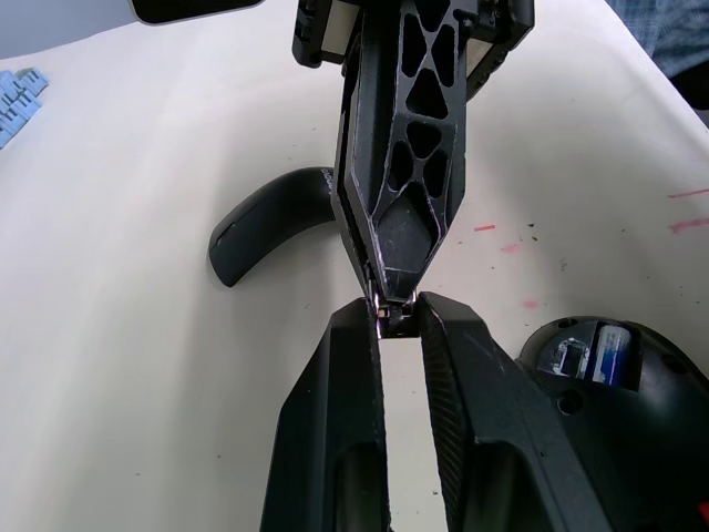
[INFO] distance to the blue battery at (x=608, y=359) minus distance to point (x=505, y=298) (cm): -4.9
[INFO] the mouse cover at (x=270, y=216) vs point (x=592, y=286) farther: mouse cover at (x=270, y=216)
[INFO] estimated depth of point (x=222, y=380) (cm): 23.5
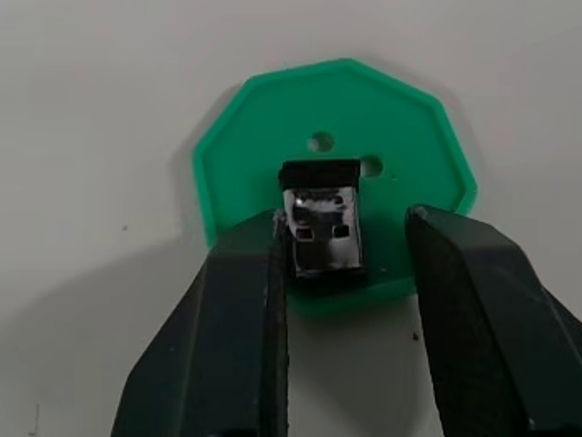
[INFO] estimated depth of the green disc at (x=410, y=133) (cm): 11.7
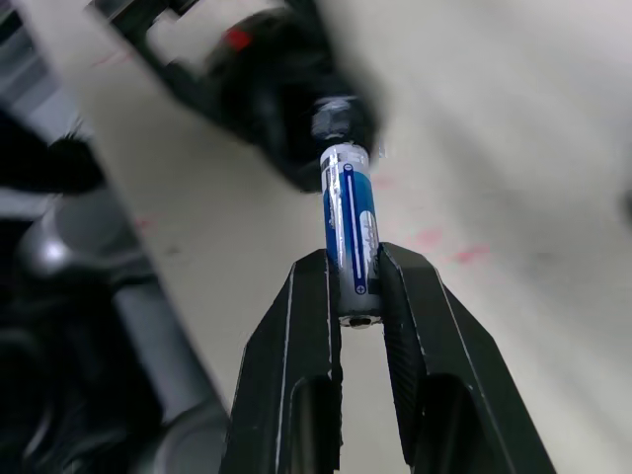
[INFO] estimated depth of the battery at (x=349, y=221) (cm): 9.7
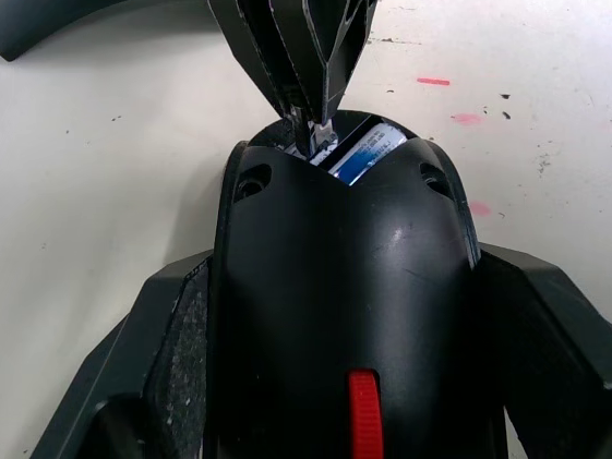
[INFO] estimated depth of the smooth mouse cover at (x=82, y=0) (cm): 14.9
